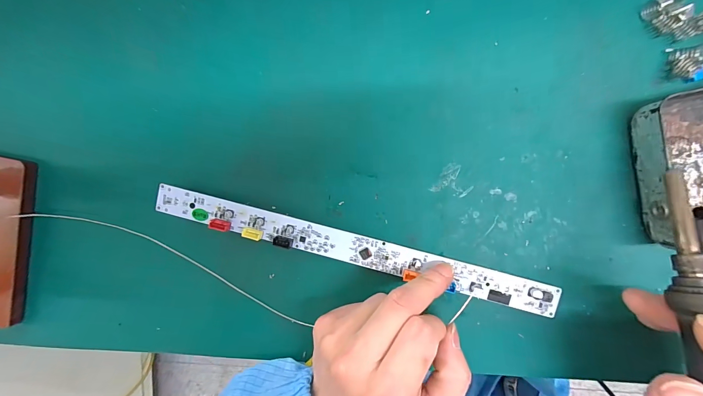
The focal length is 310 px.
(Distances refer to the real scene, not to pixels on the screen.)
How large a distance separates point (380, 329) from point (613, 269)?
0.167 meters

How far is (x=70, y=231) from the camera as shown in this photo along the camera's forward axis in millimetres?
263

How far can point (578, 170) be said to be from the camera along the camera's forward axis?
20.7 centimetres

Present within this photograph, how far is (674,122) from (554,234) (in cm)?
10.1

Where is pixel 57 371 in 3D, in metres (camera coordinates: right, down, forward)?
(-0.656, 0.387, 0.689)

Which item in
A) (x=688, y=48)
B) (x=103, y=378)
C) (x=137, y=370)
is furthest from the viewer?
(x=137, y=370)

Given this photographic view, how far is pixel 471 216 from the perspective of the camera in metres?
0.218

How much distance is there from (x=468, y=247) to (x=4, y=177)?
0.366 m

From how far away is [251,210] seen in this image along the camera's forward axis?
22.5cm

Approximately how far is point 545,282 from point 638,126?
0.114 metres

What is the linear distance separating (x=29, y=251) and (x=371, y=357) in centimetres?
29.7

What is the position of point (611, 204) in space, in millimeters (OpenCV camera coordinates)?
(174, 4, 206)

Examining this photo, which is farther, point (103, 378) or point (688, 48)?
point (103, 378)

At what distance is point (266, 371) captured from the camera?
0.735 ft

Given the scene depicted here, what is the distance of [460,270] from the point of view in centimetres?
21.3

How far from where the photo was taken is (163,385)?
1.062 meters

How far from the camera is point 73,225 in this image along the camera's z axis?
0.860ft

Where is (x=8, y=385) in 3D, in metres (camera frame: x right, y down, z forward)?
(-0.679, 0.370, 0.611)

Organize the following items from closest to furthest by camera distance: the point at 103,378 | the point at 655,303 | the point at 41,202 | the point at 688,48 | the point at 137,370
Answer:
1. the point at 655,303
2. the point at 688,48
3. the point at 41,202
4. the point at 103,378
5. the point at 137,370

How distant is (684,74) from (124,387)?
1162mm

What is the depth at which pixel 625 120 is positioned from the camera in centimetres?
20.2

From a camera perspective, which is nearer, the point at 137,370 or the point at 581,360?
the point at 581,360

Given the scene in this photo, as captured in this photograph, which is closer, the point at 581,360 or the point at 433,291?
the point at 433,291
